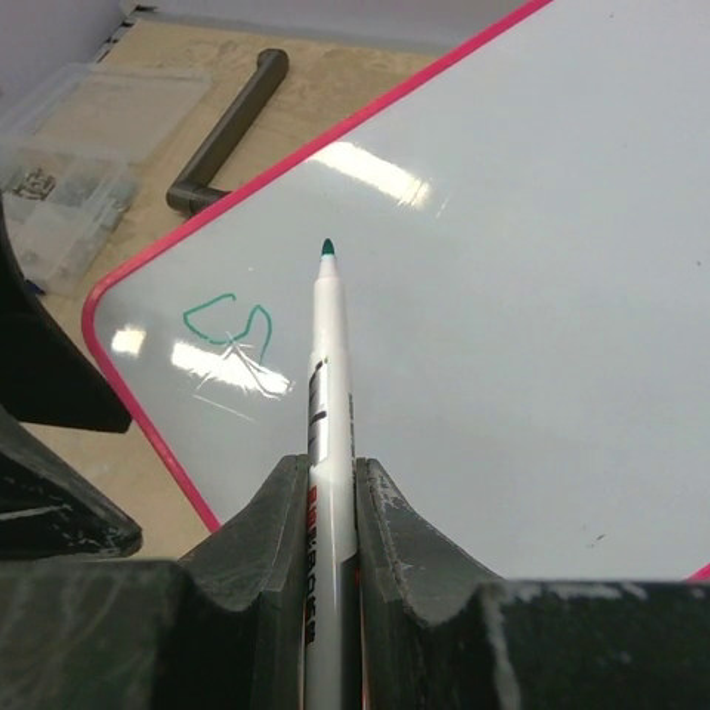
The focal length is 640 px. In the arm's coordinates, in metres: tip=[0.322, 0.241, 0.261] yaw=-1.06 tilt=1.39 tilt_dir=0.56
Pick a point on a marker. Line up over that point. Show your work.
Marker: at (333, 620)
Spot straight below the gripper: (335, 477)
Offset right in the picture ≈ 0.007 m
Offset up in the picture ≈ -0.036 m
Picture right, in the arm's axes = (cos(yaw), sin(yaw)) = (cos(-1.06), sin(-1.06)) = (0.489, -0.872)
Picture up, in the arm's axes = (-sin(yaw), cos(yaw)) = (0.872, 0.489)
Move = offset right × picture right + offset up × picture up = 0.007 × (0.489, -0.872) + (-0.036) × (0.872, 0.489) = (-0.028, -0.024) m
Goal = tip + move = (0.322, 0.241) + (-0.028, -0.024) = (0.294, 0.217) m
Distance to move = √((-0.028)² + (-0.024)²) = 0.037 m
Already lined up (within 0.02 m)? 0.037 ≥ 0.02, so no
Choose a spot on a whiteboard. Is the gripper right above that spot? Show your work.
Whiteboard: at (651, 348)
Spot straight below the gripper: (335, 477)
Offset right in the picture ≈ 0.116 m
Offset up in the picture ≈ 0.113 m
Picture right, in the arm's axes = (cos(yaw), sin(yaw)) = (cos(-1.06), sin(-1.06)) = (0.489, -0.872)
Picture up, in the arm's axes = (-sin(yaw), cos(yaw)) = (0.872, 0.489)
Move = offset right × picture right + offset up × picture up = 0.116 × (0.489, -0.872) + 0.113 × (0.872, 0.489) = (0.155, -0.046) m
Goal = tip + move = (0.322, 0.241) + (0.155, -0.046) = (0.477, 0.195) m
Distance to move = √(0.155² + (-0.046)²) = 0.162 m
Lined up (within 0.02 m)? 0.162 ≥ 0.02, so no
